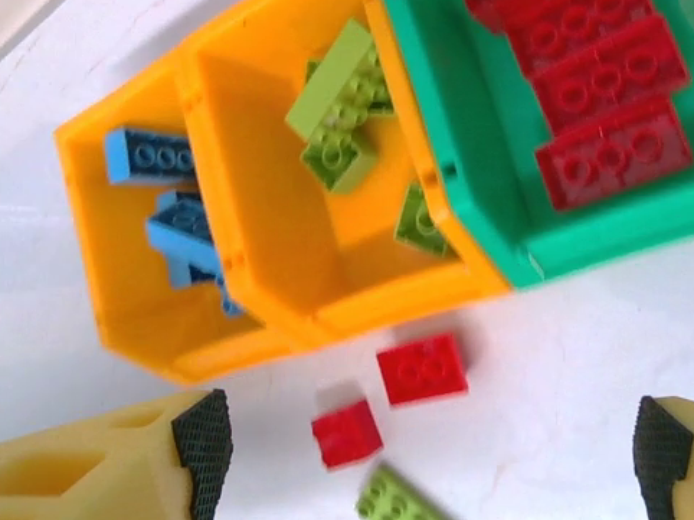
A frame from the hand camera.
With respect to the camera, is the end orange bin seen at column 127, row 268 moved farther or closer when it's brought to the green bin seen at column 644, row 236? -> Closer
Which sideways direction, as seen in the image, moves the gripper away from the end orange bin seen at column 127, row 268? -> Right
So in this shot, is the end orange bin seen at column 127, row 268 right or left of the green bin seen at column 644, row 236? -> Left
